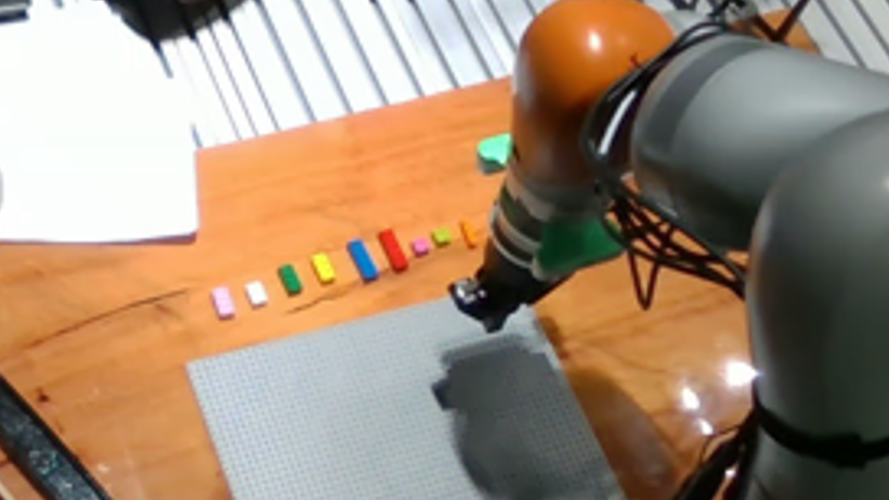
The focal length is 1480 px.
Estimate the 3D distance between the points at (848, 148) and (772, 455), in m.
0.20
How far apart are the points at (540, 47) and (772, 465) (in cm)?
38.3
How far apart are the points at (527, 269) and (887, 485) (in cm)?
53.2
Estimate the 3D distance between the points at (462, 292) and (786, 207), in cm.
61.0
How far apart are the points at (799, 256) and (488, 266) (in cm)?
60.0
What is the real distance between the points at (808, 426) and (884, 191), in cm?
14.5
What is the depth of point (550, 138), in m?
1.13
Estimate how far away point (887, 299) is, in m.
0.75
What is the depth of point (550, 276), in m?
1.34
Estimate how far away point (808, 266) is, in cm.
76.0
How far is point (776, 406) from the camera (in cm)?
84.3
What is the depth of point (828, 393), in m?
0.79
